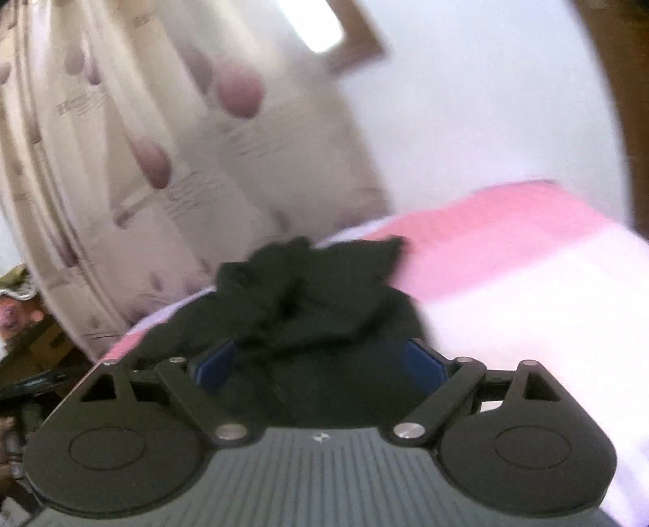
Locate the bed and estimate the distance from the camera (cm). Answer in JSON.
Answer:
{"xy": [527, 264], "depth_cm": 27.8}

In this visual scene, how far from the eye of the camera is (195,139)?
0.587m

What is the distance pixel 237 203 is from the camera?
67.7 centimetres

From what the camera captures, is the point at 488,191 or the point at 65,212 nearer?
the point at 488,191

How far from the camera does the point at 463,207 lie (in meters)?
0.493

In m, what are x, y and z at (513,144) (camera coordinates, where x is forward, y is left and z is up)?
(0.507, -0.410, 0.265)

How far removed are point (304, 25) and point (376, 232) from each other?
46.7 centimetres

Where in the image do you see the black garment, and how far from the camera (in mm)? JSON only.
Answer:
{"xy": [308, 292], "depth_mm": 405}

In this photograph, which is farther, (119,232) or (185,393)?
(119,232)

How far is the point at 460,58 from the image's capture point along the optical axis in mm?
454

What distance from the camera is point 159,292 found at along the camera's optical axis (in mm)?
882

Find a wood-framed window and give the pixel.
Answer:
(336,32)

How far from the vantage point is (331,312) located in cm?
33.9

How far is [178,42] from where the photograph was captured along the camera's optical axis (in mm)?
455

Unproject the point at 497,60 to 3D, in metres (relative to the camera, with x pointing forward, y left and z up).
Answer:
(0.432, -0.366, 0.432)

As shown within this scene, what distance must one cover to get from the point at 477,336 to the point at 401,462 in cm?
22.9

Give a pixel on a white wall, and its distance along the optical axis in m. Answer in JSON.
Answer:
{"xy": [486, 121], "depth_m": 0.502}

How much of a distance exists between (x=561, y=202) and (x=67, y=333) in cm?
165.2

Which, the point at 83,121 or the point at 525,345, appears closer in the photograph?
the point at 525,345

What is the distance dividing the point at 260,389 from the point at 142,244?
73.5cm

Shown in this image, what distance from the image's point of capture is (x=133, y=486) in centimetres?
3.3
